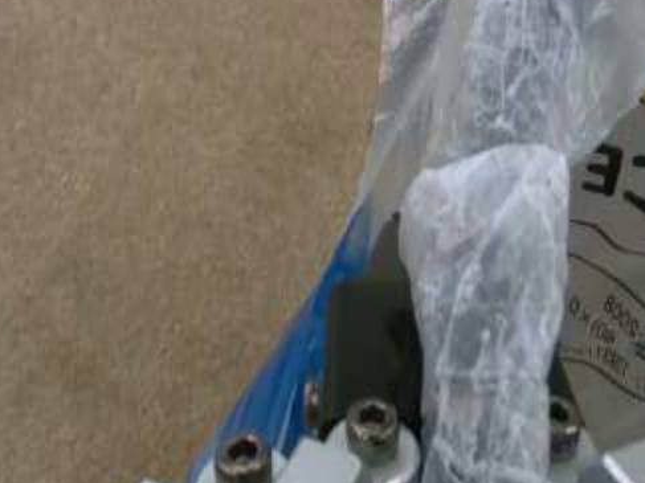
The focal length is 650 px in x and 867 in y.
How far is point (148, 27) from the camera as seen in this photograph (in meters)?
0.478

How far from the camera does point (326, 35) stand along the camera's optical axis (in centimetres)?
49.0

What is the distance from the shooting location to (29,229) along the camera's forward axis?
41.6 cm

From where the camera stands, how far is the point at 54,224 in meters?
0.419

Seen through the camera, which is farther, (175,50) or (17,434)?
(175,50)

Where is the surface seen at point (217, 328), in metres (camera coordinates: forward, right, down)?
(0.403, -0.063, 0.041)

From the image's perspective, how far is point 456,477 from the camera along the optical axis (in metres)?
0.089

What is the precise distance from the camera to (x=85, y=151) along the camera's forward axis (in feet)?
1.441

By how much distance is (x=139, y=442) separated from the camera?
37.5 cm

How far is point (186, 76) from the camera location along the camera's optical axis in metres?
0.466

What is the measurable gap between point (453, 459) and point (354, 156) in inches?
14.59

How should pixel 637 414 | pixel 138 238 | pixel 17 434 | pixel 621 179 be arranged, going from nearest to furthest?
pixel 621 179, pixel 637 414, pixel 17 434, pixel 138 238

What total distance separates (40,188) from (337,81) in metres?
0.208

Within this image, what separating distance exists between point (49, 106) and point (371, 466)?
1.346 feet

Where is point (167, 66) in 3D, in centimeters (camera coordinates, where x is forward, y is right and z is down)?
(46.8, -10.8, -9.2)

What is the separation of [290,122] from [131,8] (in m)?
0.135

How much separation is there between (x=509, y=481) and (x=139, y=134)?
15.65 inches

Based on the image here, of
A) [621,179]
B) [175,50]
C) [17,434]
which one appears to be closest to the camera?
[621,179]

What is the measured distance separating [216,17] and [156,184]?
0.372 feet

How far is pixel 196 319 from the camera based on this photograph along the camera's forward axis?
404mm

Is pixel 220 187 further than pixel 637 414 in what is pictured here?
Yes

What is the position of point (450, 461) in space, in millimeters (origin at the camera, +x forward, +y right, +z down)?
(90, 18, 23)

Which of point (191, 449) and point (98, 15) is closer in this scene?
point (191, 449)
